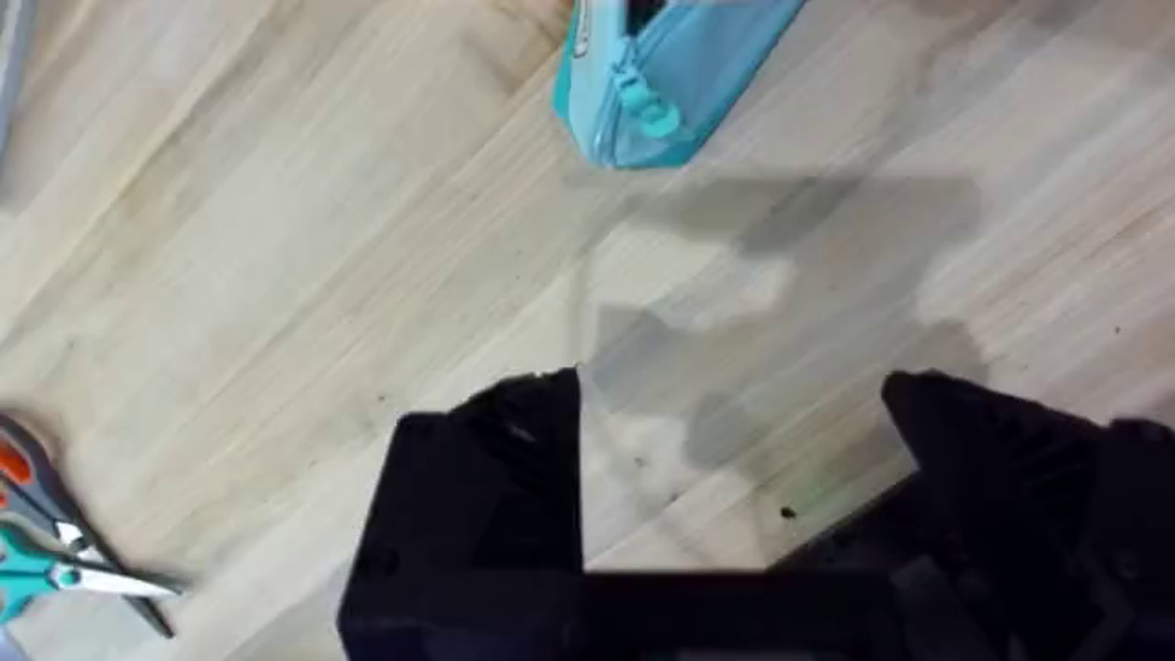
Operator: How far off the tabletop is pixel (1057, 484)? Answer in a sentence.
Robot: It's 21.9 cm up.
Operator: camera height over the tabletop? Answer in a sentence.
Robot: It's 35.8 cm up.
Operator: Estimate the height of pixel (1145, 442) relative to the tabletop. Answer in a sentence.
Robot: Its height is 21.4 cm.
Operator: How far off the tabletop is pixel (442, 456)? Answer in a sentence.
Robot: It's 25.0 cm up.
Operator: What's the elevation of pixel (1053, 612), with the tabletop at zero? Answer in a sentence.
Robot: Its height is 23.6 cm.
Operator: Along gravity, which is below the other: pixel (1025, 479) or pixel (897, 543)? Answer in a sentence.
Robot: Pixel (897, 543) is lower.
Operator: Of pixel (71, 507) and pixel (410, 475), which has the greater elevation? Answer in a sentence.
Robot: It's pixel (410, 475).
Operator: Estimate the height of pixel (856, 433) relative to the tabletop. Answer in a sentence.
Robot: It's 0.0 cm up.
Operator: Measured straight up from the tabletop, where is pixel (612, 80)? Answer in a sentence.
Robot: Its height is 9.0 cm.
